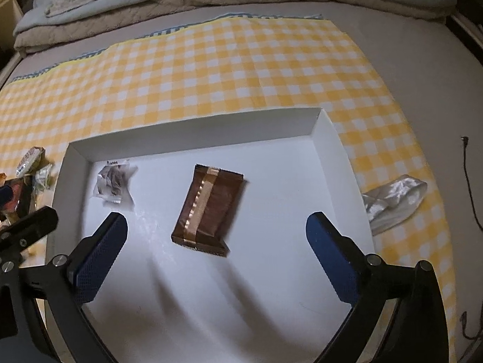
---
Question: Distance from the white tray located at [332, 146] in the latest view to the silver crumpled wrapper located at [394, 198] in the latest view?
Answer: Close to 4.0 inches.

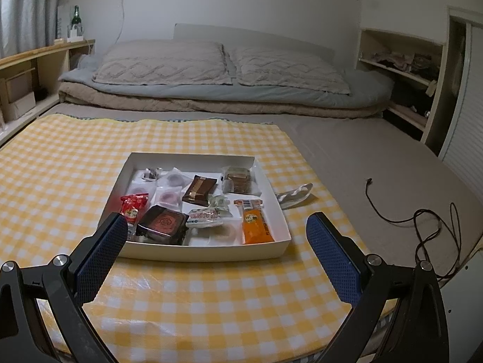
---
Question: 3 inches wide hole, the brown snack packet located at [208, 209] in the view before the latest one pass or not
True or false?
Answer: True

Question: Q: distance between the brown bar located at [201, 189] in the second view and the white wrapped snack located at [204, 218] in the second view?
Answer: Estimated: 4.1 inches.

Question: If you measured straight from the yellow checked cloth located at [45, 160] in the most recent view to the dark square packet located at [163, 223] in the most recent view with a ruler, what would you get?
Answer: Best guess: 17.4 inches.

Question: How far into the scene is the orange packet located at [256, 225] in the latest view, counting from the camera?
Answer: 14.1 inches, roughly.

